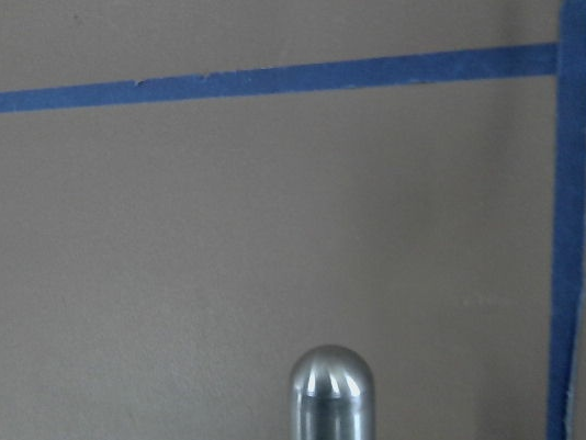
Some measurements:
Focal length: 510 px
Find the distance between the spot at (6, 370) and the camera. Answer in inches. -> Depth: 11.6 inches.
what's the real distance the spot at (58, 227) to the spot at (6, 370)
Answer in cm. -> It's about 10.3 centimetres.
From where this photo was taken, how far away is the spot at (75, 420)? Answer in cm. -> 28.0 centimetres, roughly.
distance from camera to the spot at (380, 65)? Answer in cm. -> I'd estimate 18.0 centimetres.
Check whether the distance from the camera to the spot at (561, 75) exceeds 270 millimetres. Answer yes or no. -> No.
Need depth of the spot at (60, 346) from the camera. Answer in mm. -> It's about 272 millimetres away.
